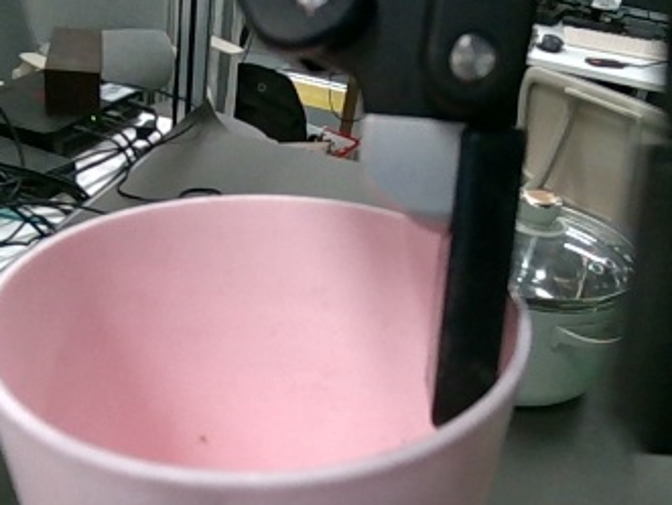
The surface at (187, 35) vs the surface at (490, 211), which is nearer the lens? surface at (490, 211)
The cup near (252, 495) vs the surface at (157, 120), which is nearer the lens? cup near (252, 495)
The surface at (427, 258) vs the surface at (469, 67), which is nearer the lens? surface at (469, 67)
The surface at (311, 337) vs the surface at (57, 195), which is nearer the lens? surface at (311, 337)
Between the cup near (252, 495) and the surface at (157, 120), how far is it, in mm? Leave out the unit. 1267
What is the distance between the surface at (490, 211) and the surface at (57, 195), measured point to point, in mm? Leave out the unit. 1007
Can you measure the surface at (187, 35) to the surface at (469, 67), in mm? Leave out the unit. 1253
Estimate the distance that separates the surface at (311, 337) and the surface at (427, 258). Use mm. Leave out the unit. 28
